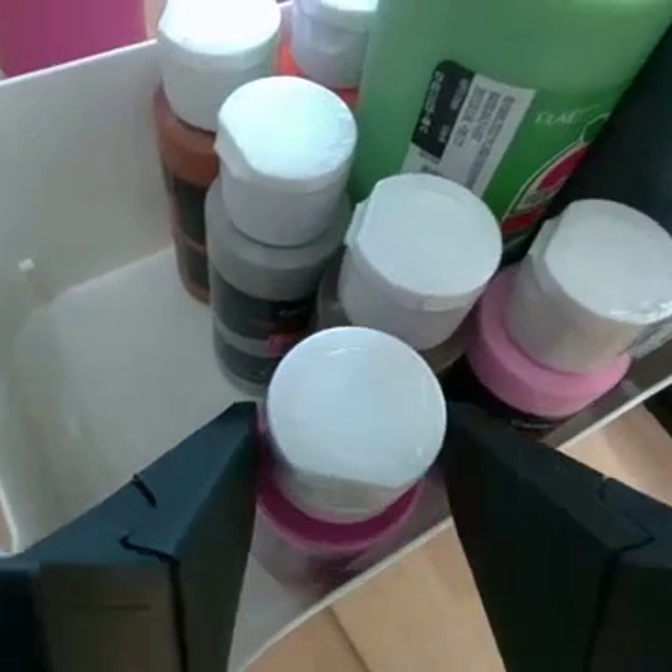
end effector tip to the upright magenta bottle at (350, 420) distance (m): 0.020
